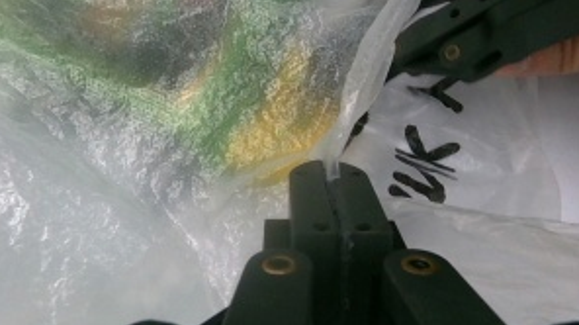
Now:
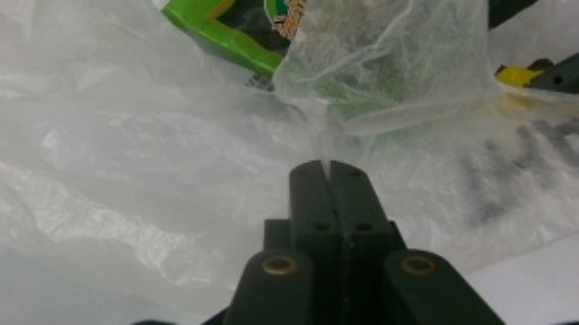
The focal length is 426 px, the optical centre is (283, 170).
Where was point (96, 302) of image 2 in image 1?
out of view
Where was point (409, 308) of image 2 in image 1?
on the gripper
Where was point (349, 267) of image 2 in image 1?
on the gripper
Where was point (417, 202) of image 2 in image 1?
hidden
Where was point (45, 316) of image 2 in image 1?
out of view
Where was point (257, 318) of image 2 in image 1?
on the gripper
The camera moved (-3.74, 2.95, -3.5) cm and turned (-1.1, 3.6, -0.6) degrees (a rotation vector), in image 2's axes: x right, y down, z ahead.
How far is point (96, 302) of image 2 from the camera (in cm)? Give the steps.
Match in image 1: out of view, so can't triangulate
Estimated depth ≈ 17.0 cm
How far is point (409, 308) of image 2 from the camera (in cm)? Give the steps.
Match in image 1: it moves with the camera, so can't triangulate
Estimated depth ≈ 6.2 cm
